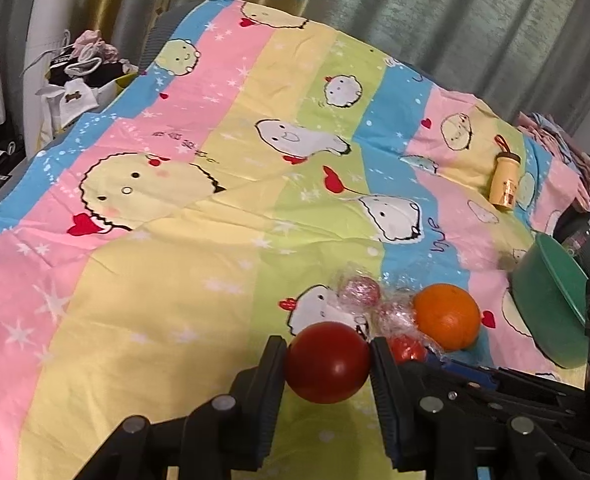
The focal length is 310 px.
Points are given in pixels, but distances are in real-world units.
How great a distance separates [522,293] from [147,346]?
0.40 m

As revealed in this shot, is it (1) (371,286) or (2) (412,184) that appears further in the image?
(2) (412,184)

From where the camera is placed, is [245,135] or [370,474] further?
[245,135]

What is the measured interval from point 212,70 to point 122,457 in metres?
0.61

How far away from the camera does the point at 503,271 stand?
1.185 feet

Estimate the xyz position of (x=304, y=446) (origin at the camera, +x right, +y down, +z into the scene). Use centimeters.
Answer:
(0.2, 11.3, 14.1)

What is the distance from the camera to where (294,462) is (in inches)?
5.22

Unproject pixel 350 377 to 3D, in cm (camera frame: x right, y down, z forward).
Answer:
(1.9, 4.8, 9.8)

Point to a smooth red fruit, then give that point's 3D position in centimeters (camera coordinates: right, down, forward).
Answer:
(327, 362), at (1.1, 4.2, 9.9)

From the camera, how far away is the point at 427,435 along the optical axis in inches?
2.45

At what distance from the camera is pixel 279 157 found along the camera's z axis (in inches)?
16.45

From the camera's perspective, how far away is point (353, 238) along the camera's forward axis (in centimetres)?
31.7

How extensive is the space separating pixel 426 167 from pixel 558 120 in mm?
1166

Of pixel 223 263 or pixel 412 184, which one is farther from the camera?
pixel 412 184

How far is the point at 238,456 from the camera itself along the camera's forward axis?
62 mm

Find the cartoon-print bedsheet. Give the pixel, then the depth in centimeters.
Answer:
(155, 252), 20.9 centimeters

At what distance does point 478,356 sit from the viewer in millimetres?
241

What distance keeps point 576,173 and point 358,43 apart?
0.75m

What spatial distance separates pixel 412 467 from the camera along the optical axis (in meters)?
0.06
